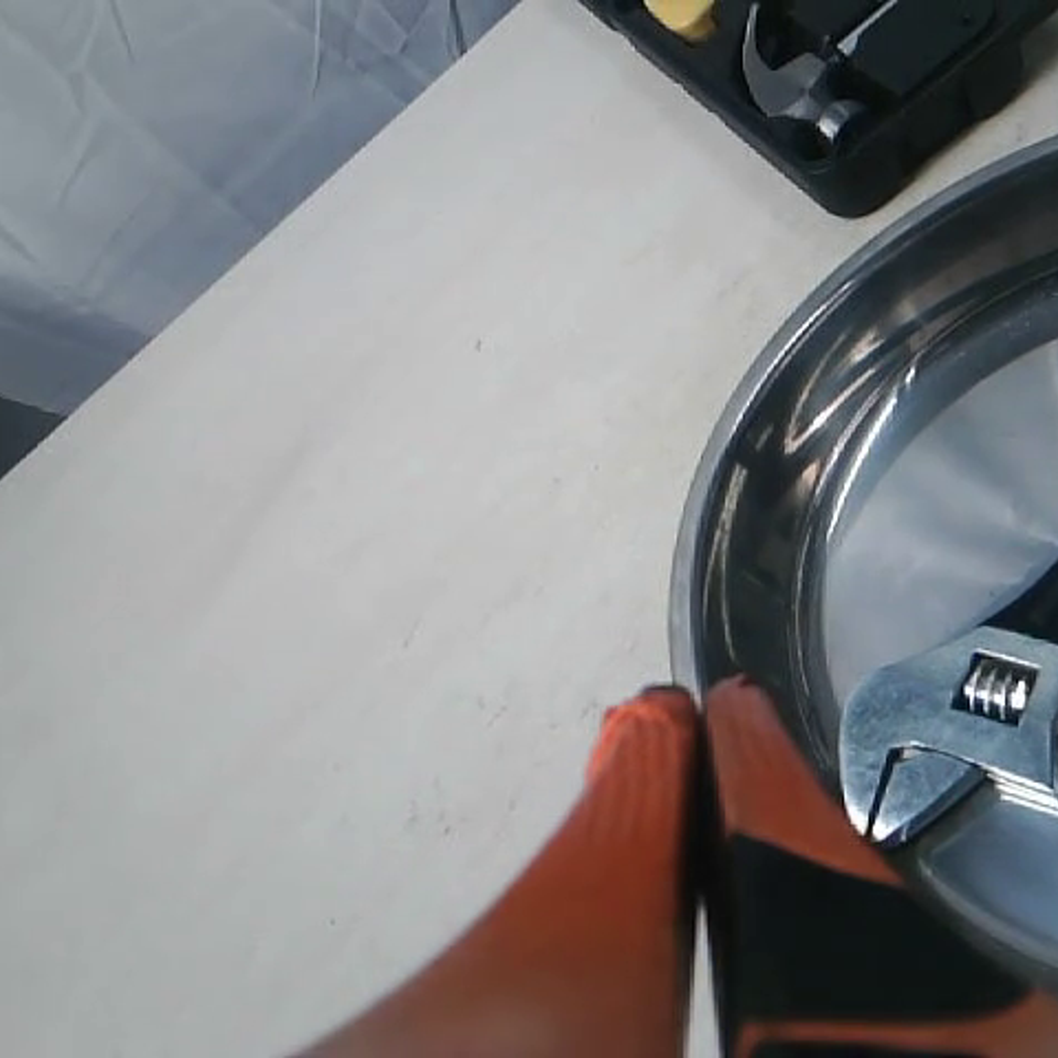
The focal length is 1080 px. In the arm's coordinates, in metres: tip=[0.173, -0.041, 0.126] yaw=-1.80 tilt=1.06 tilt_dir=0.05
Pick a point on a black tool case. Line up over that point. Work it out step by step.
Black tool case: pixel (946, 67)
Spot straight below the gripper: (999, 1015)
Error right in the picture ≈ 0.036 m (as if seen from straight overhead; perspective puts the point's pixel left of the landing spot)
Error up in the picture ≈ 0.273 m
Picture right, in the arm's axes = (cos(yaw), sin(yaw)) = (cos(-1.80), sin(-1.80)) = (-0.227, -0.974)
Picture up, in the arm's axes = (-sin(yaw), cos(yaw)) = (0.974, -0.227)
Move = error right × picture right + error up × picture up = 0.036 × (-0.227, -0.974) + 0.273 × (0.974, -0.227) = (0.258, -0.097) m
Target = tip + move = (0.173, -0.041) + (0.258, -0.097) = (0.431, -0.138) m
Length of the move = √(0.258² + (-0.097)²) = 0.276 m
Lined up before moving (within 0.02 m)? 0.276 ≥ 0.02, so no
